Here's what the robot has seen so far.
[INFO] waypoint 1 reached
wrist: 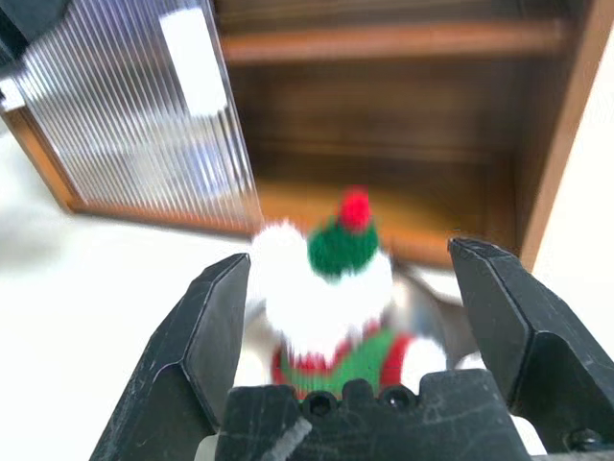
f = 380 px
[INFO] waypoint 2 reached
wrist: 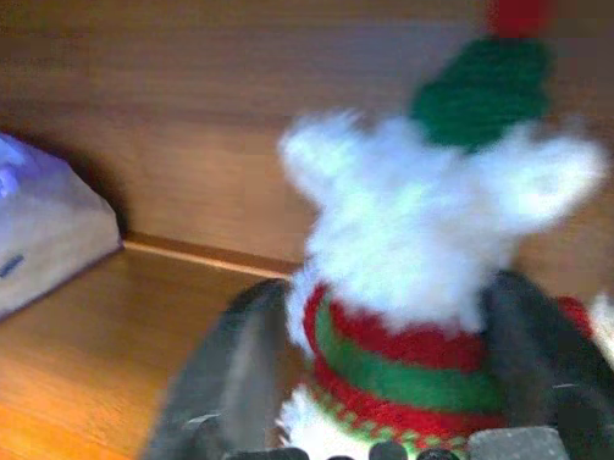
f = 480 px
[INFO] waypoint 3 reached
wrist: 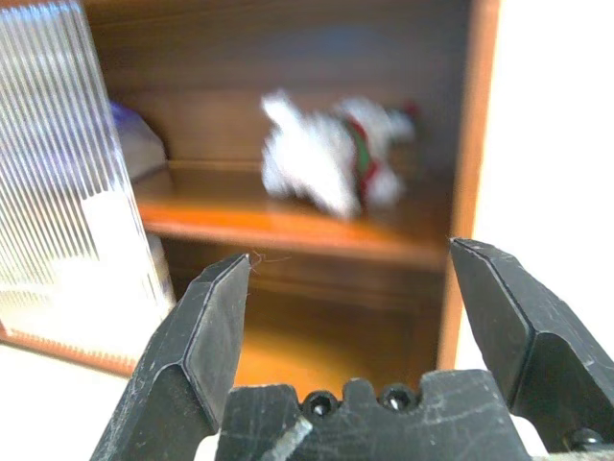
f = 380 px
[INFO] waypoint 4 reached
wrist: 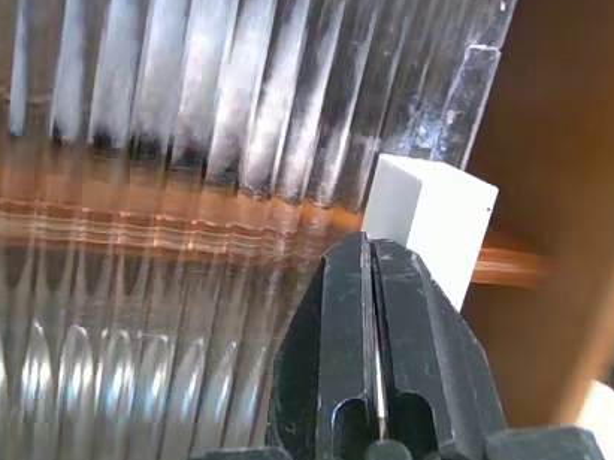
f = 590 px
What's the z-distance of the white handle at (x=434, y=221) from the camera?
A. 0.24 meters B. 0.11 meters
B
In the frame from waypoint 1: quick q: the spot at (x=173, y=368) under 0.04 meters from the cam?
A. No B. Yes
A
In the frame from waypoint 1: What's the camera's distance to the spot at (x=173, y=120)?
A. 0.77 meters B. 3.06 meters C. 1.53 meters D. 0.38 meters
D
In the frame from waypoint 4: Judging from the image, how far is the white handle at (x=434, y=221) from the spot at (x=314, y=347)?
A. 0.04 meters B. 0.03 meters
A
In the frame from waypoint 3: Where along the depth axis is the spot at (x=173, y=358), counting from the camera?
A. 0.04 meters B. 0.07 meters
B
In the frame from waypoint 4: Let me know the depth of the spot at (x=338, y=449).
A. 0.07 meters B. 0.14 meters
A
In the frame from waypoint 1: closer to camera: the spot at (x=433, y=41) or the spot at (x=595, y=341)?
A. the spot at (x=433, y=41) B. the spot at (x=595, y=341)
B
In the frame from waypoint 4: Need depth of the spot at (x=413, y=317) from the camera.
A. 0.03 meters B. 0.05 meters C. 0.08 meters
C
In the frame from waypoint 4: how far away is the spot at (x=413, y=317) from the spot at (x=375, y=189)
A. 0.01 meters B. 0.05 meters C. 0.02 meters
B
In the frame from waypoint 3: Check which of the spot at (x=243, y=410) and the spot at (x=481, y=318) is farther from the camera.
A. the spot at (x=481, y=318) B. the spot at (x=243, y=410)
A
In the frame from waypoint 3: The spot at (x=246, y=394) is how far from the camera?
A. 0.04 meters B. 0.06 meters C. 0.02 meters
B
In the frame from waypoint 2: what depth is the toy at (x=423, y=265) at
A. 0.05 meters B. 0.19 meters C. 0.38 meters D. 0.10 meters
D
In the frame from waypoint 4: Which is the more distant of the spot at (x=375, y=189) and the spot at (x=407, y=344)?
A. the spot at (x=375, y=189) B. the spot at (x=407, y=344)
A
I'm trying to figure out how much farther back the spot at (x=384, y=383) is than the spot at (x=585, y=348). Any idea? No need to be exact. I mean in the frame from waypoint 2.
0.03 meters
